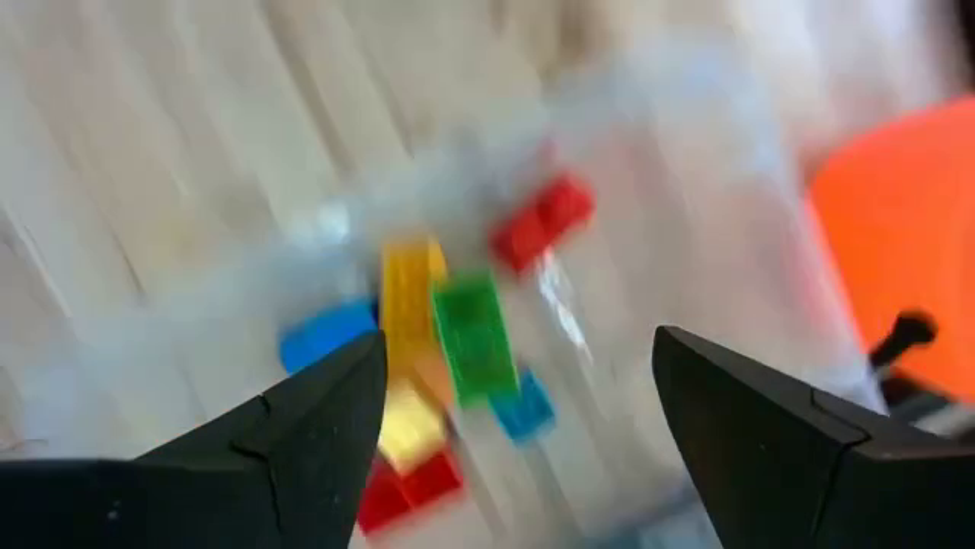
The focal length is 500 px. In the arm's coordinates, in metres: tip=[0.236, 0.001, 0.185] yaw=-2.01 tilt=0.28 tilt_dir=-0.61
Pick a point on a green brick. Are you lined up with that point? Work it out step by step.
Green brick: at (465, 296)
Spot straight below the gripper: (493, 286)
Offset right in the image: about -0.014 m
Offset up in the image: about -0.005 m
Image right, in the arm's axes = (cos(yaw), sin(yaw)) = (cos(-2.01), sin(-2.01)) = (-0.425, -0.905)
Image up, in the arm's axes = (-sin(yaw), cos(yaw)) = (0.905, -0.425)
Move = offset right * image right + offset up * image up = -0.014 * (-0.425, -0.905) + (-0.005) * (0.905, -0.425) = (0.001, 0.015) m
Target = tip + move = (0.236, 0.001) + (0.001, 0.015) = (0.237, 0.016) m
Length of the move = sqrt(0.001^2 + 0.015^2) = 0.015 m
Lined up (within 0.02 m)? 0.015 < 0.02, so yes
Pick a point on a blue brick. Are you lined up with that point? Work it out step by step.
Blue brick: at (346, 321)
Spot straight below the gripper: (493, 286)
Offset right in the image: about -0.078 m
Offset up in the image: about -0.021 m
Image right, in the arm's axes = (cos(yaw), sin(yaw)) = (cos(-2.01), sin(-2.01)) = (-0.425, -0.905)
Image up, in the arm's axes = (-sin(yaw), cos(yaw)) = (0.905, -0.425)
Move = offset right * image right + offset up * image up = -0.078 * (-0.425, -0.905) + (-0.021) * (0.905, -0.425) = (0.014, 0.080) m
Target = tip + move = (0.236, 0.001) + (0.014, 0.080) = (0.250, 0.081) m
Length of the move = sqrt(0.014^2 + 0.080^2) = 0.081 m
Lined up (within 0.02 m)? 0.081 >= 0.02, so no
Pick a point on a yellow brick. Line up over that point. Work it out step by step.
Yellow brick: at (412, 433)
Spot straight below the gripper: (493, 286)
Offset right in the image: about -0.043 m
Offset up in the image: about -0.083 m
Image right, in the arm's axes = (cos(yaw), sin(yaw)) = (cos(-2.01), sin(-2.01)) = (-0.425, -0.905)
Image up, in the arm's axes = (-sin(yaw), cos(yaw)) = (0.905, -0.425)
Move = offset right * image right + offset up * image up = -0.043 * (-0.425, -0.905) + (-0.083) * (0.905, -0.425) = (-0.057, 0.074) m
Target = tip + move = (0.236, 0.001) + (-0.057, 0.074) = (0.179, 0.075) m
Length of the move = sqrt((-0.057)^2 + 0.074^2) = 0.093 m
Lined up before the move (within 0.02 m)? 0.093 >= 0.02, so no
